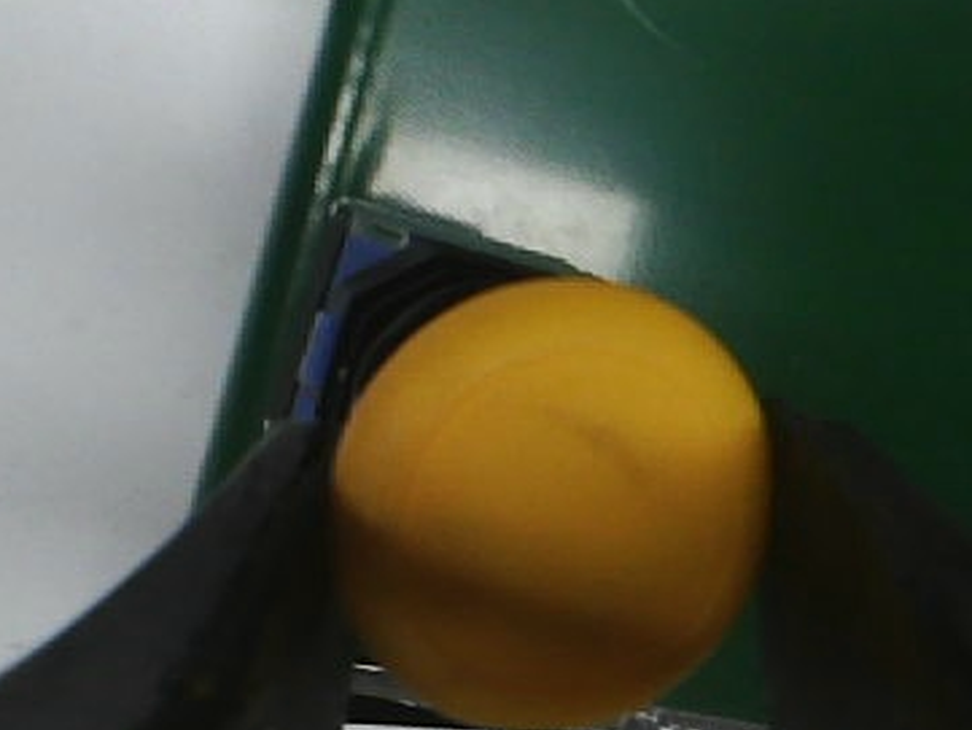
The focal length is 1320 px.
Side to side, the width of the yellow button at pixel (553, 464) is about 3.8 centimeters.
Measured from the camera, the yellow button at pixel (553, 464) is 11.2 centimeters away.
